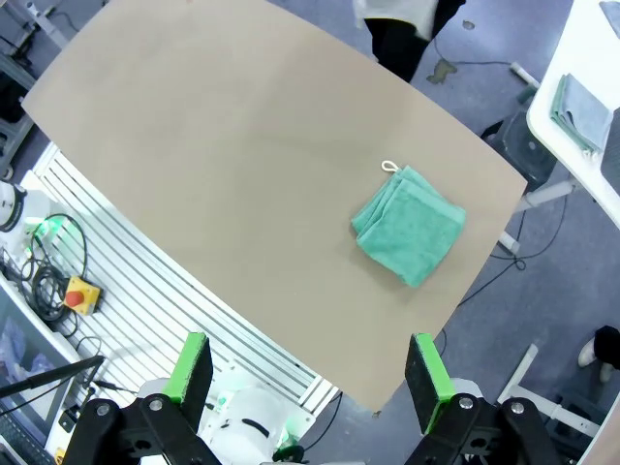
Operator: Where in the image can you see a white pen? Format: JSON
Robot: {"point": null}
Operator: What distance is point (x=462, y=343) from the camera at, in millimetres? Format: JSON
Robot: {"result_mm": 1519}
Operator: Work out how far the green towel @ (x=408, y=225) is from the camera's viewpoint. Use millimetres. Format: JSON
Robot: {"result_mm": 642}
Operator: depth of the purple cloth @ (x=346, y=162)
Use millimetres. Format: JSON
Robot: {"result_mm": null}
